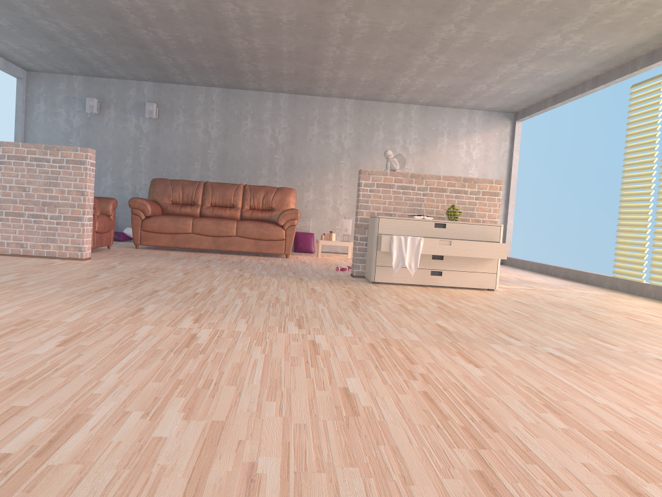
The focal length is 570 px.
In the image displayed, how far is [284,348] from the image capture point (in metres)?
2.42

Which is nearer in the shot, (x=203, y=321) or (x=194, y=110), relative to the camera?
(x=203, y=321)

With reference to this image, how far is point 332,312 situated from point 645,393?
1.76 metres

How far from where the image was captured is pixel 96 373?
73.8 inches

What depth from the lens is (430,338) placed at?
2841 millimetres

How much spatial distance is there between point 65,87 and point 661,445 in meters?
9.27

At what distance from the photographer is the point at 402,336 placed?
2841 mm

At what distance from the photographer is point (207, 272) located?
16.9 ft

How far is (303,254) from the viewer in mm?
8599

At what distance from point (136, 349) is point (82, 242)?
3559 mm

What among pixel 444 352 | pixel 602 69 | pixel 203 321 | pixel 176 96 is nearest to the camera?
pixel 444 352

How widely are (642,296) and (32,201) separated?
596cm

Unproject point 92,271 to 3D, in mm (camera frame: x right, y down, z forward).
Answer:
(-1920, 185, 4621)

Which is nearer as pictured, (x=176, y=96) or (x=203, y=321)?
(x=203, y=321)

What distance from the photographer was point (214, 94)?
8.96m

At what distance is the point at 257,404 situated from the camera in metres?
1.69

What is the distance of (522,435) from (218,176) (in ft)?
26.2

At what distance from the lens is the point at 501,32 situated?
18.2ft

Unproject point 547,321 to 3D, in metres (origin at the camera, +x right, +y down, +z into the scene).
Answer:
(1.39, 0.47, 3.67)

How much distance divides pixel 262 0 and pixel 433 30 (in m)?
1.70

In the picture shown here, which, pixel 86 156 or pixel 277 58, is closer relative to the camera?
pixel 86 156

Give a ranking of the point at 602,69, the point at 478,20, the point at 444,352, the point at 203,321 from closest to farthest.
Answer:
the point at 444,352
the point at 203,321
the point at 478,20
the point at 602,69

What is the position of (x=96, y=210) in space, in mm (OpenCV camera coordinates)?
(-2585, -417, 6323)
